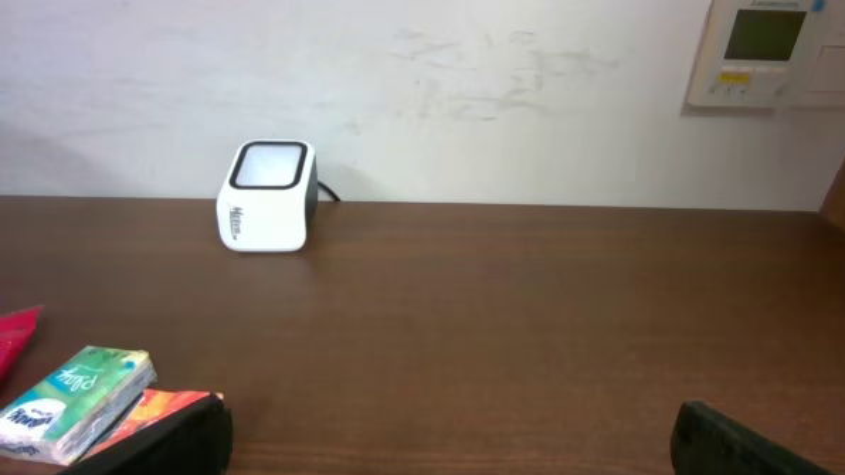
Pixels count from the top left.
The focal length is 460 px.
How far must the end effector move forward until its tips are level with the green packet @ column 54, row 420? 4.9 inches
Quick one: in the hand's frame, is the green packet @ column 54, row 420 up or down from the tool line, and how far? 4.9 inches down
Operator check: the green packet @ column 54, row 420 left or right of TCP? left
